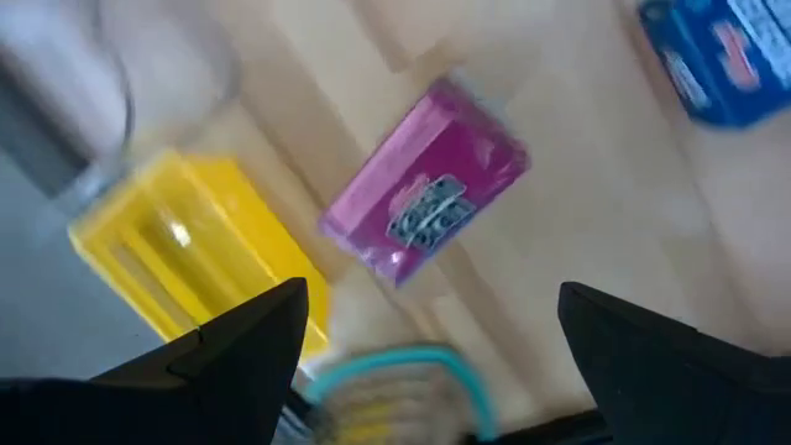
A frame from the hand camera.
To get to the yellow bin seen at (x=182, y=239), does the pink Raisin Bran mini box seen at (x=449, y=160) need to travel up or down in the frame? Answer in JSON. -> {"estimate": "down"}
in the photo, which way should the gripper shift sideways to get out of the way of the yellow bin seen at (x=182, y=239)? Answer in JSON. -> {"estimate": "right"}
So if the arm pushes the gripper 0.5 m forward, do the fingertips end up past the yellow bin seen at (x=182, y=239) or not? Answer in JSON. -> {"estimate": true}
Someone wants to drag the yellow bin seen at (x=182, y=239) to the pink Raisin Bran mini box seen at (x=449, y=160). Do they drag it right or left in the picture? Answer in JSON. -> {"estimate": "right"}
Does the yellow bin seen at (x=182, y=239) lie closer to the camera than the pink Raisin Bran mini box seen at (x=449, y=160), or farther from it? Answer in JSON. -> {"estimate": "farther"}
